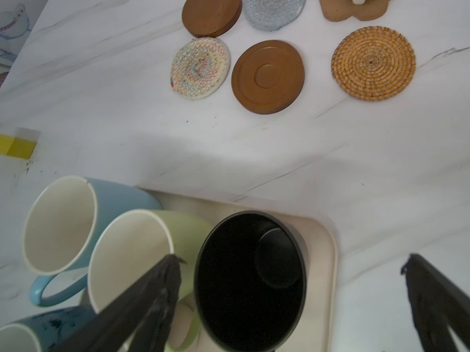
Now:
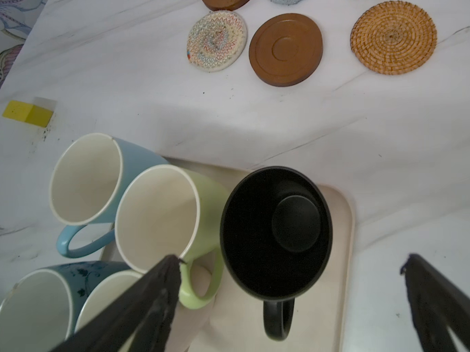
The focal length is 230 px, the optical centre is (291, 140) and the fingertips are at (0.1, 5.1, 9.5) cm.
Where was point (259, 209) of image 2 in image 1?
[239, 247]
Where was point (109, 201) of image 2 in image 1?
[84, 247]
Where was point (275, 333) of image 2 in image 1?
out of view
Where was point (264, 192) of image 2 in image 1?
[243, 230]
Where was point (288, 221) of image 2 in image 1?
[271, 254]
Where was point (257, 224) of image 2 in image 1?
[237, 262]
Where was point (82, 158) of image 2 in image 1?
[56, 203]
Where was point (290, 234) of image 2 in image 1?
[274, 269]
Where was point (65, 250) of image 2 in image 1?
[38, 299]
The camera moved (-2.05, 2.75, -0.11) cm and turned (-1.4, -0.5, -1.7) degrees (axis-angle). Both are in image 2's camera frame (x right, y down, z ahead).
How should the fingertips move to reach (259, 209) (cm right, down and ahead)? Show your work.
Same point in image 1: (239, 247)
Lens distortion: small, but non-square pixels can throw off triangulation
Estimated depth ≈ 23.7 cm
Right of the camera ≈ -3.3 cm
Down from the camera ≈ 6.7 cm
From the fingertips = (right, down, depth) - fingertips = (-3.3, 6.7, 23.7) - (0.1, 5.1, 9.5) = (-3.4, 1.6, 14.2) cm
Is that point where the fingertips would close? no
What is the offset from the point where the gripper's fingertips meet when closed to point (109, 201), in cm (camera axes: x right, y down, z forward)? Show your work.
Same point in image 1: (84, 247)
Lens distortion: small
With the camera's turn undone = (84, 247) rotated by (1.4, 0.5, 1.7) degrees = (87, 233)
Parallax in y = 233 - 201 = 32 px
Pixels from centre = 233 - 140 = 93 px
Depth = (focal length × move down - pixels from centre × move ahead) / parallax = (230 × 2.75 - 93 × (-0.11)) / 32 = (632.5 - (-10.23)) / 32 = 642.73 / 32 = 20.1 cm
Right of the camera ≈ -15.9 cm
Down from the camera ≈ 5.0 cm
From the fingertips = (right, down, depth) - fingertips = (-15.9, 5.0, 20.1) - (0.1, 5.1, 9.5) = (-16.0, -0.1, 10.6) cm
Is that point where the fingertips would close? no
